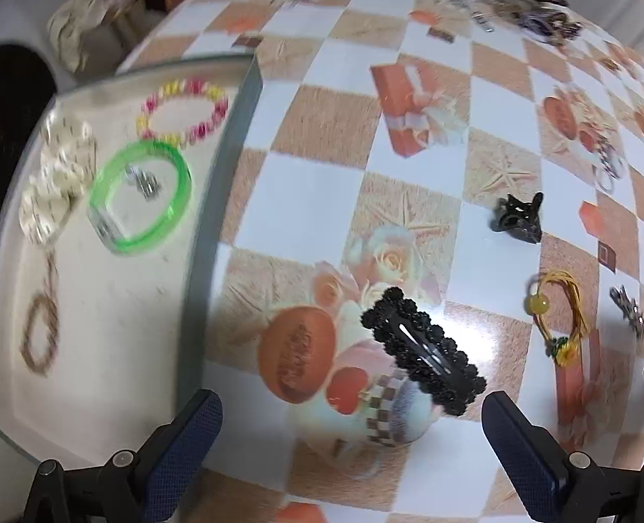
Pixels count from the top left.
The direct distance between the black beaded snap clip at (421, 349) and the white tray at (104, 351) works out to 7.7 in.
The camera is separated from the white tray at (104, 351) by 6.3 in.
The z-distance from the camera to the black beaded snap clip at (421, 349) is 6.2 in.
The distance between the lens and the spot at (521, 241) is 7.0 in.
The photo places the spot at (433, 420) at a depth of 6.0 in.
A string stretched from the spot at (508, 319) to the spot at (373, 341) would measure 3.4 in.
